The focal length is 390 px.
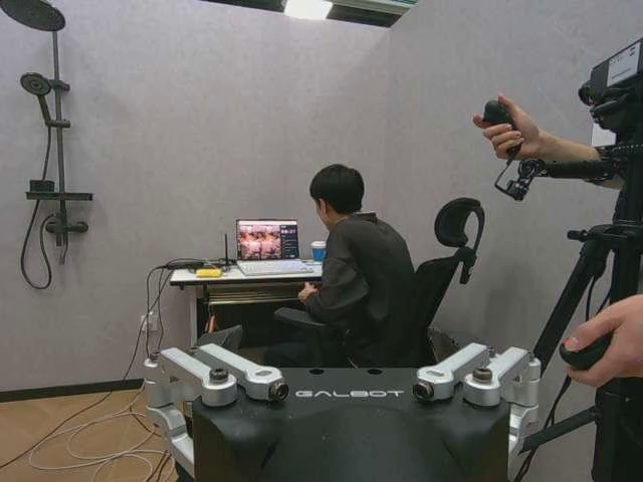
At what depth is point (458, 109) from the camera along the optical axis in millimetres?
1773

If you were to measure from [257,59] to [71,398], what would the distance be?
2.171 meters

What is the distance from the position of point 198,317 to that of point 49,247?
2.864 ft

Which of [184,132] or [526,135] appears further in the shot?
[184,132]

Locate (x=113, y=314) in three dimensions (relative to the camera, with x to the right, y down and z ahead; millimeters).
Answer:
(-1151, 405, 2192)

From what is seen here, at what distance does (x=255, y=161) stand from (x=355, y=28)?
3.177ft

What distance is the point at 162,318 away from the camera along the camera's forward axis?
7.401 feet

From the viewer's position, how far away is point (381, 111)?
8.131ft

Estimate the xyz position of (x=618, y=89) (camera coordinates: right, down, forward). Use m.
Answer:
(0.453, -0.231, 0.589)

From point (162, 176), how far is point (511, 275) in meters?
1.815

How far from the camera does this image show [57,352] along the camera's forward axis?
213.7 centimetres

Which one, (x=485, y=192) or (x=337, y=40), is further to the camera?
(x=337, y=40)

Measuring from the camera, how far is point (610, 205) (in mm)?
1109

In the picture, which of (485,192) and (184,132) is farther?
(184,132)

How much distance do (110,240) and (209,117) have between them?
875 mm

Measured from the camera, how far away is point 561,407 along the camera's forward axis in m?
1.235

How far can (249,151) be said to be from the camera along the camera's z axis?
2.290 metres

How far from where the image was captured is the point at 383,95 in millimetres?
2470

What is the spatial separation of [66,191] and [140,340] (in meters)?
0.911

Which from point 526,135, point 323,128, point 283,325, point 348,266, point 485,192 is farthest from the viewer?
point 323,128

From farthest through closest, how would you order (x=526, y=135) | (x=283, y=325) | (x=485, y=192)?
1. (x=283, y=325)
2. (x=485, y=192)
3. (x=526, y=135)

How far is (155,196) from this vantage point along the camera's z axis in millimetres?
2183

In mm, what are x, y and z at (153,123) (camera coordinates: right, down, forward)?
(-901, -657, 2137)
